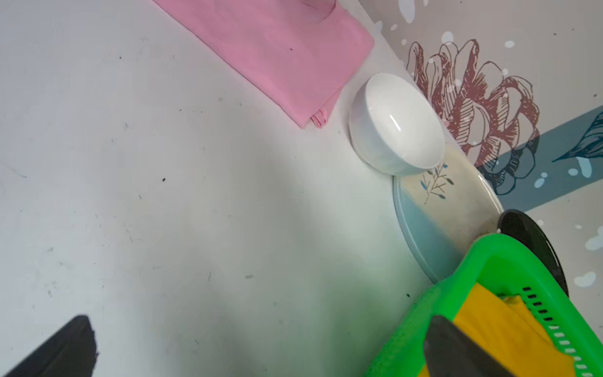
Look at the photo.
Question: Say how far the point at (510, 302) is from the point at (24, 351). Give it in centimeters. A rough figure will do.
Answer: 40 cm

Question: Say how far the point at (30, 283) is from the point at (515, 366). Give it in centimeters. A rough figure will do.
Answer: 40 cm

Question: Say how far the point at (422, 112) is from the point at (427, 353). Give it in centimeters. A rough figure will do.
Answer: 36 cm

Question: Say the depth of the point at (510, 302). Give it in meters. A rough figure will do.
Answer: 0.36 m

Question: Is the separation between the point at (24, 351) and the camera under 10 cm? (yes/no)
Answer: no

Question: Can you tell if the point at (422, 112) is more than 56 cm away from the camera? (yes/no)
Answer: no

